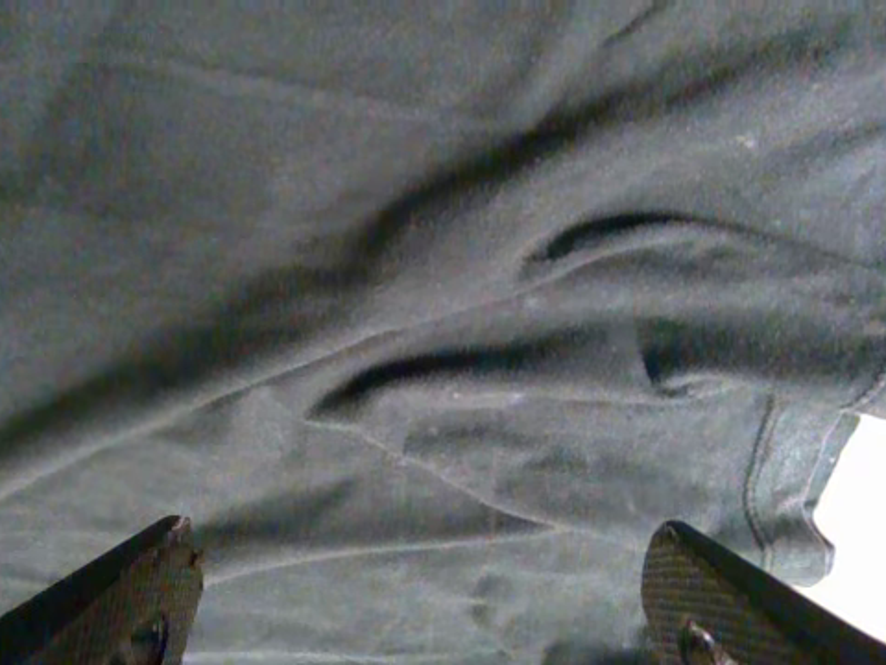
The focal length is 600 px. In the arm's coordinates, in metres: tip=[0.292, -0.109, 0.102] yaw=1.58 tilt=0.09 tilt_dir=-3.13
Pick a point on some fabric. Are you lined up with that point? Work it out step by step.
Fabric: at (436, 289)
Spot straight below the gripper: (422, 327)
Offset right in the picture ≈ 0.004 m
Offset up in the picture ≈ 0.013 m
Picture right, in the arm's axes = (cos(yaw), sin(yaw)) = (cos(1.58), sin(1.58)) = (-0.009, 1.000)
Picture up, in the arm's axes = (-sin(yaw), cos(yaw)) = (-1.000, -0.009)
Move = offset right * picture right + offset up * picture up = 0.004 * (-0.009, 1.000) + 0.013 * (-1.000, -0.009) = (-0.013, 0.004) m
Target = tip + move = (0.292, -0.109) + (-0.013, 0.004) = (0.279, -0.105) m
Length of the move = sqrt((-0.013)^2 + 0.004^2) = 0.014 m
Lined up (within 0.02 m)? 0.014 < 0.02, so yes
